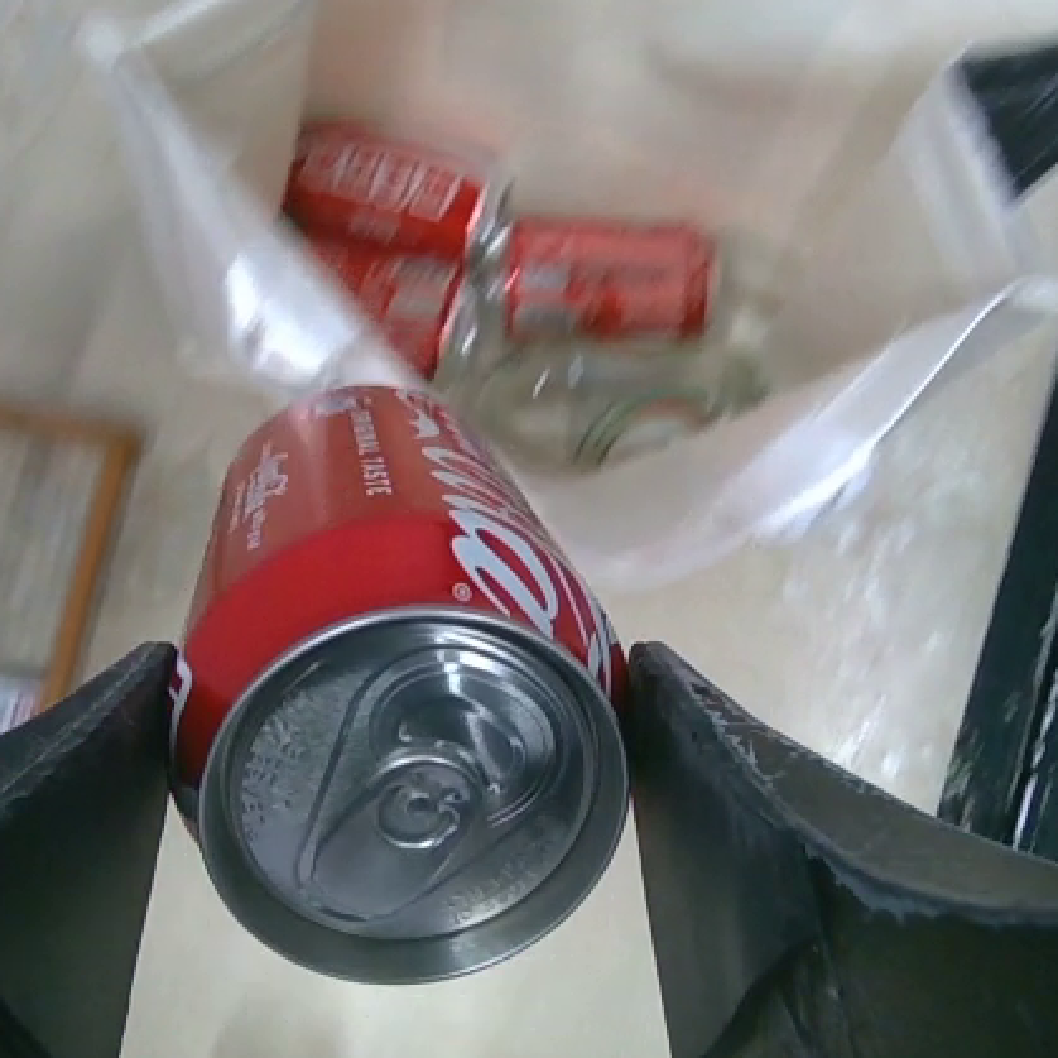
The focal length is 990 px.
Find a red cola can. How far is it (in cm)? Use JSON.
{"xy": [402, 672], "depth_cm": 11.7}
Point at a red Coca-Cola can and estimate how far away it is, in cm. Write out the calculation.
Location: (362, 185)
Opposite edges: (386, 246), (408, 143)
Size in pixels = √((408 - 386)² + (246 - 143)²) = 105 px
True size ≈ 5.7 cm
Distance from the camera = focal length · true size / size in pixels = 990 · 5.7 / 105 = 53.7 cm
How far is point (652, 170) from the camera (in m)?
0.52
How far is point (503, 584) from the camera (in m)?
0.12
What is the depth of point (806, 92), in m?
0.41
